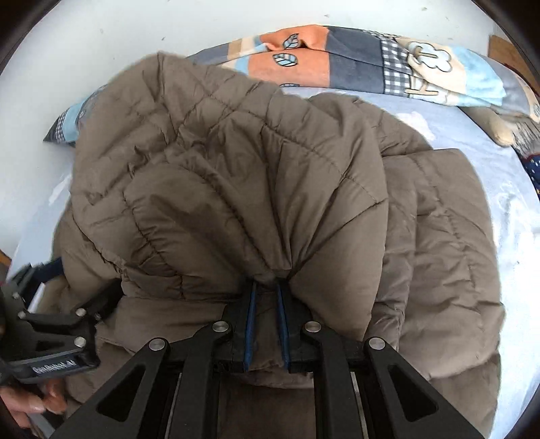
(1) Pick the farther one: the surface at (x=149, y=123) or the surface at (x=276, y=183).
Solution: the surface at (x=149, y=123)
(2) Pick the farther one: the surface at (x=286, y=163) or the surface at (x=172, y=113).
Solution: the surface at (x=172, y=113)
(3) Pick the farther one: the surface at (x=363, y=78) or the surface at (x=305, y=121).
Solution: the surface at (x=363, y=78)
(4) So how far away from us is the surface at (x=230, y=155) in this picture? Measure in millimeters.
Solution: around 116 millimetres
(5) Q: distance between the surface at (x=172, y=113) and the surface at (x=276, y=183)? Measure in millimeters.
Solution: around 108 millimetres
